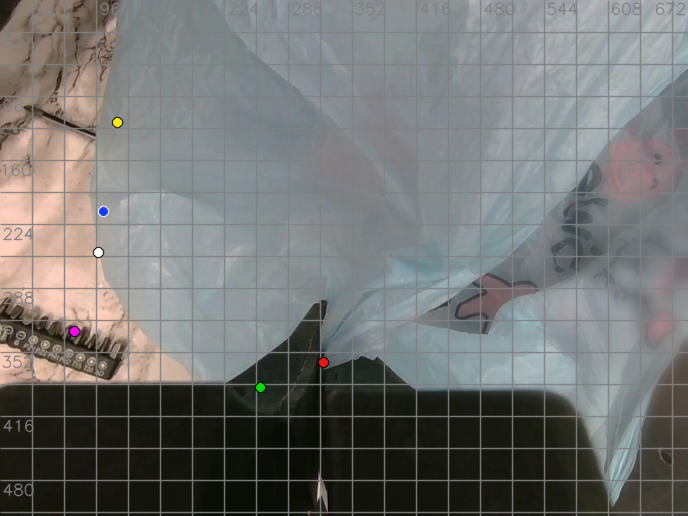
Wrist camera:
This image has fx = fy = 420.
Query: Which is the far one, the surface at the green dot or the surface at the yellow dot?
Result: surface at the yellow dot
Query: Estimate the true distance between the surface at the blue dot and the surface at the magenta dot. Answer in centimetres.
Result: 7.9
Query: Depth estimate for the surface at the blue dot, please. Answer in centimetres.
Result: 25.4
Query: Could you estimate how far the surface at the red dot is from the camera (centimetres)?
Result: 9.4
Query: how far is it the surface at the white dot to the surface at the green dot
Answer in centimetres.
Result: 23.5
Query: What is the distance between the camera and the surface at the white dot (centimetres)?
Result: 26.4
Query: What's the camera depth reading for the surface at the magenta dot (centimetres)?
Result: 26.3
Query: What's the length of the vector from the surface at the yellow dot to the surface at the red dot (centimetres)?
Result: 23.6
